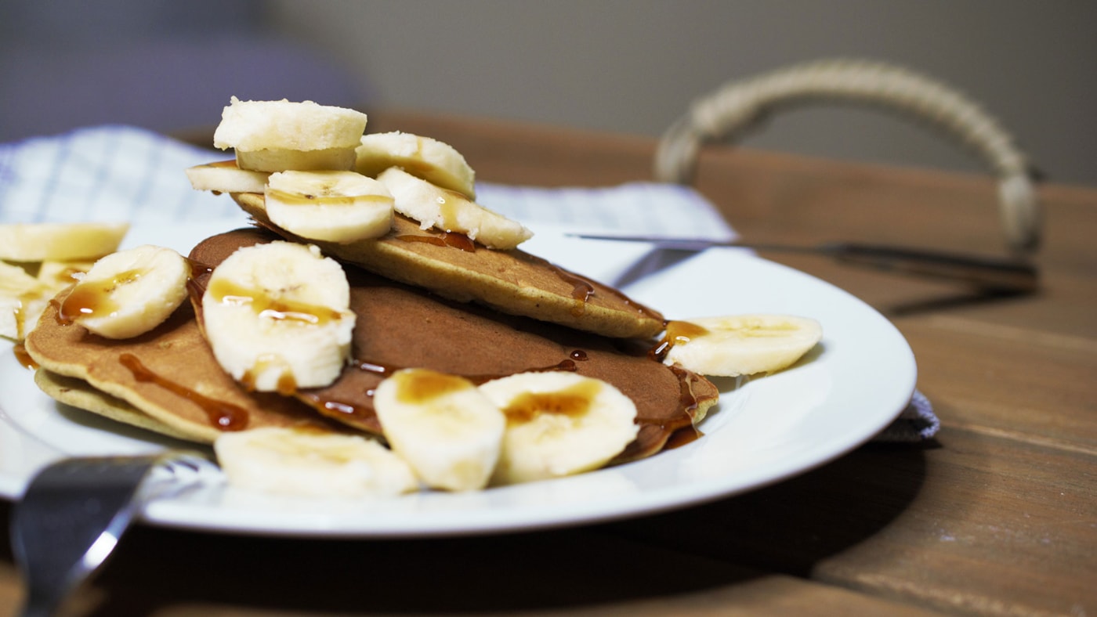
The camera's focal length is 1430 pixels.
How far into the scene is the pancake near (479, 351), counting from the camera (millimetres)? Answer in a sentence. It's roughly 279 millimeters from the lens.
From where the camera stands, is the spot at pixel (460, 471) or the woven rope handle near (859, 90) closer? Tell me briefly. Going with the spot at pixel (460, 471).
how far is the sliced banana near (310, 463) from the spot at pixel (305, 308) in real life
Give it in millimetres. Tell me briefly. Straight line: 36 millimeters.
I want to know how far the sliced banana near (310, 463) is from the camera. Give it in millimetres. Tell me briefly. Maybe 234 millimeters.
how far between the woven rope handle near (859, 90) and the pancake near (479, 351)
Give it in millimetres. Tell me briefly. Roughly 271 millimeters.
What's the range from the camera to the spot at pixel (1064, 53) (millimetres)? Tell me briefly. Approximately 661 millimeters.
